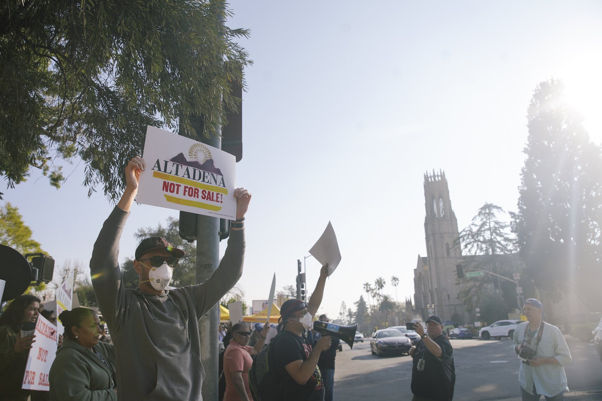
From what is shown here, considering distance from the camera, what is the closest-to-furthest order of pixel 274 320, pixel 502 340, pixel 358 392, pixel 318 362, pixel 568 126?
pixel 318 362 → pixel 358 392 → pixel 274 320 → pixel 502 340 → pixel 568 126

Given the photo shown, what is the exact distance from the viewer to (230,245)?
2596 mm

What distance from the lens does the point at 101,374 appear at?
2.75 m

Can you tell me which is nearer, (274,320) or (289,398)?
(289,398)

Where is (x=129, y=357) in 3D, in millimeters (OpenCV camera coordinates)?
(-815, 748, 1997)

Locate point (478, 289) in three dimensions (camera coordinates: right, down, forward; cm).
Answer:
(2269, 1138, 5394)

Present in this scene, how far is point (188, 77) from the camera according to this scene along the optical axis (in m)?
4.98

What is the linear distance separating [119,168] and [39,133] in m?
1.32

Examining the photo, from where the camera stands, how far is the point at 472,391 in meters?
9.27

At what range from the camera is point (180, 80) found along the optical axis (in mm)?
5156

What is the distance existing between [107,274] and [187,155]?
1.09 metres

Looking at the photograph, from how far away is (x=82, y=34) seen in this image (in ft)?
14.8

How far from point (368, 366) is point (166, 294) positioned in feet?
50.1

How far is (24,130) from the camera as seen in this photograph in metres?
5.45

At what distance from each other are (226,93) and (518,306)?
4571 cm

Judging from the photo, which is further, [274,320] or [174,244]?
[174,244]

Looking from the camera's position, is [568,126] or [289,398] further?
[568,126]

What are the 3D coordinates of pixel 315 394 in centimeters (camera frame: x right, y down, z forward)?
(11, 148, 320)

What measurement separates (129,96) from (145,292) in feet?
11.7

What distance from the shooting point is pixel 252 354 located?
6.23 metres

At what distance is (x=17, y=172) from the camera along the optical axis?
6.79m

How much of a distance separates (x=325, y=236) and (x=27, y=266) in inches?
135

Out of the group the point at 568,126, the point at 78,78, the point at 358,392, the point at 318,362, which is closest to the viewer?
the point at 78,78
